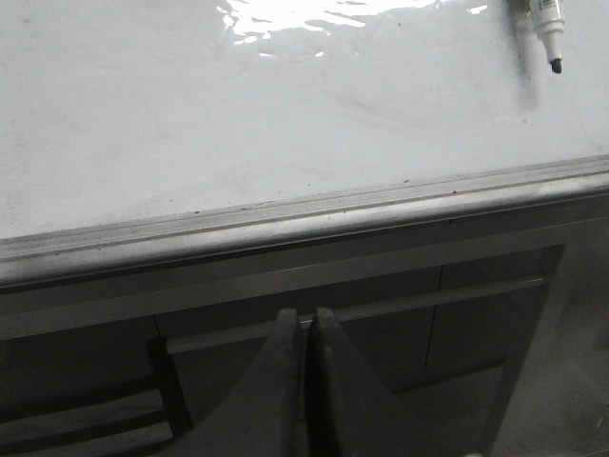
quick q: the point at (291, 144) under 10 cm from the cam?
No.
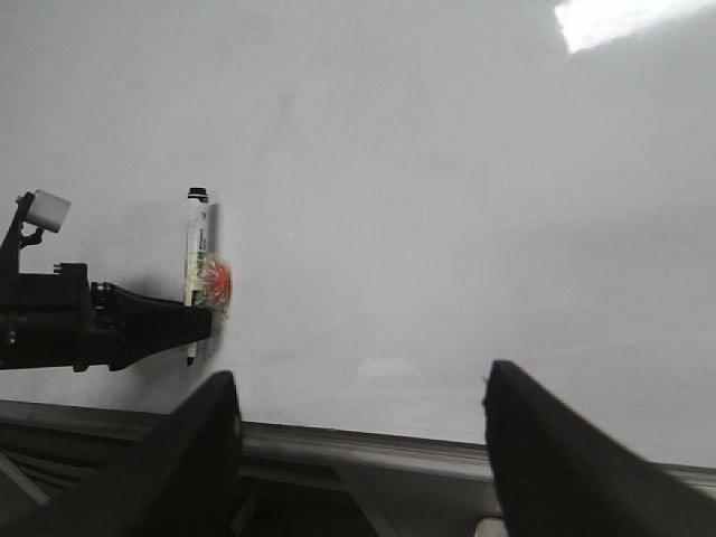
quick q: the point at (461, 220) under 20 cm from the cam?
No.
